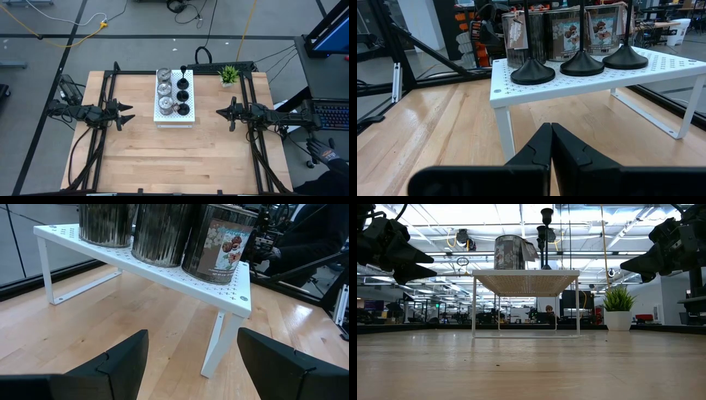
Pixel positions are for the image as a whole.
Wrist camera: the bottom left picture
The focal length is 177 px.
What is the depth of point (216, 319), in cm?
41.4
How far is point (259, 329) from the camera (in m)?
0.42
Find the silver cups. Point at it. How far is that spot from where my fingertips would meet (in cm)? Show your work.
Where the fingertips would meet: pixel (192, 335), depth ≈ 11.0 cm
Silver cups: pixel (158, 231), depth ≈ 21.2 cm
Forward = object depth − fingertip depth = 21.2 − 11.0 = 10.2 cm
Right of the fingertips ≈ -3.1 cm
Down from the fingertips ≈ -10.6 cm
Total distance = √(forward² + right² + down²) = √(10.2² + (-3.1)² + (-10.6)²) = 15.0 cm
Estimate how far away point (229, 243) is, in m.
0.20
